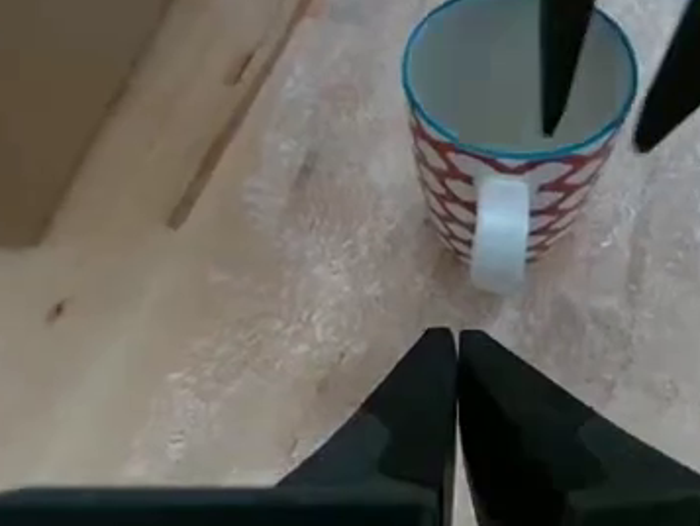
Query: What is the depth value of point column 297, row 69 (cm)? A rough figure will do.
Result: 38
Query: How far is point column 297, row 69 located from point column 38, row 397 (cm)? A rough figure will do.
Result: 23
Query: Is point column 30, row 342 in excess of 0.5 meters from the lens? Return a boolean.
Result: false
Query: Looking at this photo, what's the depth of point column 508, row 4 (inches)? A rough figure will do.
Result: 9
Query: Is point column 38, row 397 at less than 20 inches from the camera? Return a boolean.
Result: true
